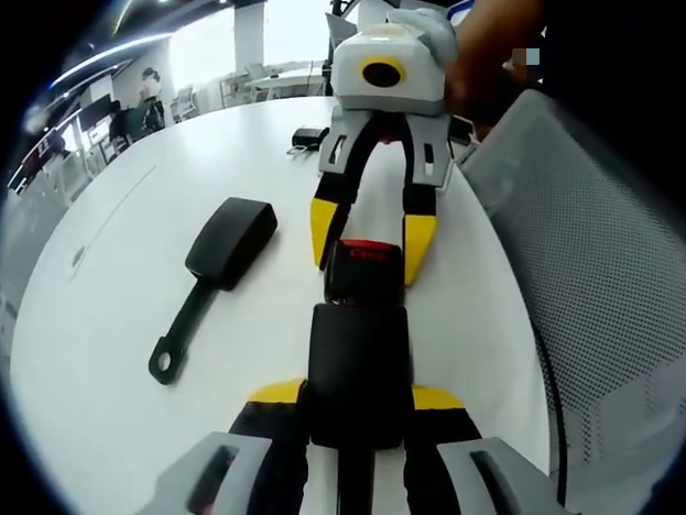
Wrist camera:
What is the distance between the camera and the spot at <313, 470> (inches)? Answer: 3.4 in
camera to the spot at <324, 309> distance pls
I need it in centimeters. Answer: 11.5 cm
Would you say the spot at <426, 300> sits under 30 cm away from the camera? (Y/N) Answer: Y
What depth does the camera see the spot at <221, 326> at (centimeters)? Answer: 14.1 cm
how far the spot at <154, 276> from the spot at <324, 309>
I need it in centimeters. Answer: 17.5 cm
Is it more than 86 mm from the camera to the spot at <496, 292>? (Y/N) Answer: Y
